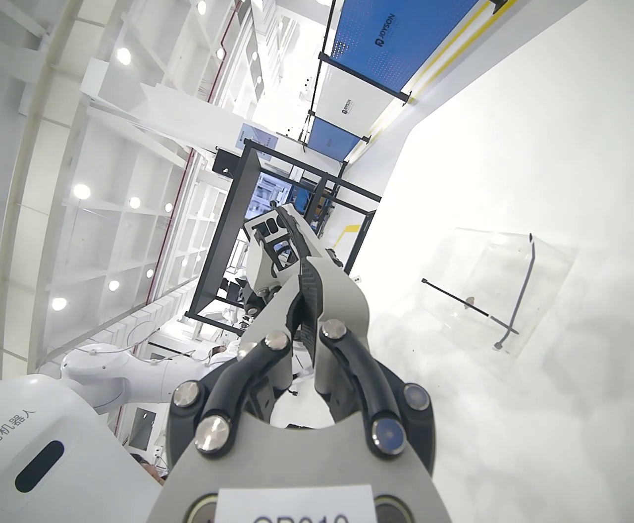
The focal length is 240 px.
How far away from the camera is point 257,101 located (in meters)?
4.980

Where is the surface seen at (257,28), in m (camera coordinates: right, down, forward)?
(-0.928, -4.351, 4.150)

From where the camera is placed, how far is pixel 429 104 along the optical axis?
176.4cm

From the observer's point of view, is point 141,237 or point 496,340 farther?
point 141,237

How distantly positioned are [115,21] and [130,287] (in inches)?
151.60

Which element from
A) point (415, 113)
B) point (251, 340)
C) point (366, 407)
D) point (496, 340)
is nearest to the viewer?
point (366, 407)

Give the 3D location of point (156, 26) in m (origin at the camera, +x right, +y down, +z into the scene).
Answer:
(-1.991, -3.146, 2.875)

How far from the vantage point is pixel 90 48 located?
2.077 meters

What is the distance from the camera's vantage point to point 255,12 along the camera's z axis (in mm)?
3880

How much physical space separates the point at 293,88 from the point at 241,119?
277.6 cm

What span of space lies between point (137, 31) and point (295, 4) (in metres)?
2.919

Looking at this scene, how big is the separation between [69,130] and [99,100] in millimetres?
420

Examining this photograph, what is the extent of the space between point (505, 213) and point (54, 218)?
3.547 m

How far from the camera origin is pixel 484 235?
26.5cm

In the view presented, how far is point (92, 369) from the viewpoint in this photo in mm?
457

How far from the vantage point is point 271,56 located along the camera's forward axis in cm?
461.2

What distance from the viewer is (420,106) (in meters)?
1.917

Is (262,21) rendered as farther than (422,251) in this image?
Yes

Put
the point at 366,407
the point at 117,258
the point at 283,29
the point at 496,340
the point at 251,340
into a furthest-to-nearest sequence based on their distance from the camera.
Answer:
1. the point at 283,29
2. the point at 117,258
3. the point at 496,340
4. the point at 251,340
5. the point at 366,407

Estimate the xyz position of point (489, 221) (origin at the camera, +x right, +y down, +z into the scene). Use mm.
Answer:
(205, -47, 263)

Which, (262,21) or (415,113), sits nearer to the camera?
(415,113)

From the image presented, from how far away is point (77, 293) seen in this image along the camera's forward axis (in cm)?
325.3

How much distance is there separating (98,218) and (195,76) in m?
2.827
